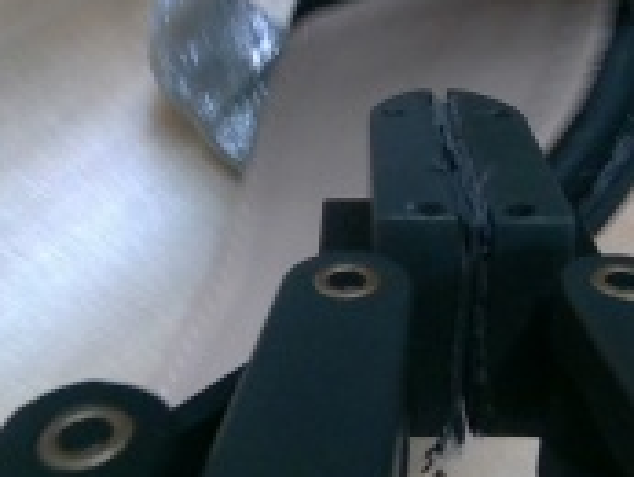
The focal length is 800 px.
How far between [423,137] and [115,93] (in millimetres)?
92

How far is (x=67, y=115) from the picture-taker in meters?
0.17

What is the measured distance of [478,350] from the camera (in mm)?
86

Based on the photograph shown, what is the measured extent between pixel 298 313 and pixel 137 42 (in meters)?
0.12

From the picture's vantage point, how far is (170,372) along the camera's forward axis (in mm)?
161

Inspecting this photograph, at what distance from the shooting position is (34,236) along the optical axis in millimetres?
163

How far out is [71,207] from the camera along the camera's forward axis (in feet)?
0.54

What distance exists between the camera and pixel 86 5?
0.581 feet

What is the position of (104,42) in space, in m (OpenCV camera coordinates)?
(-0.046, -0.043, 0.175)

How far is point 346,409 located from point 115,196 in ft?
0.38

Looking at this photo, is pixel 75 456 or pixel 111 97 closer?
pixel 75 456

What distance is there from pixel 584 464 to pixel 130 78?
131 millimetres

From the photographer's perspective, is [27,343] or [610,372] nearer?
[610,372]

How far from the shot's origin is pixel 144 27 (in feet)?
0.58

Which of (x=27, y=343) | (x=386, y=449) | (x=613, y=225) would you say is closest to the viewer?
(x=386, y=449)

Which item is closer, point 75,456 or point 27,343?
point 75,456

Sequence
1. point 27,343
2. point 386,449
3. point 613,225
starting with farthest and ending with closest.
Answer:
point 613,225
point 27,343
point 386,449

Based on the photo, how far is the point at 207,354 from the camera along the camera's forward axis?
16.3 cm

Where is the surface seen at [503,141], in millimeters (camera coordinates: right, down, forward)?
(24, -12, 100)

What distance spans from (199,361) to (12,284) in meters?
0.04

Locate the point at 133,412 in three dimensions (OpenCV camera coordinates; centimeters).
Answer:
(-1.4, 1.4, 6.6)

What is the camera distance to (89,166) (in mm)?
168
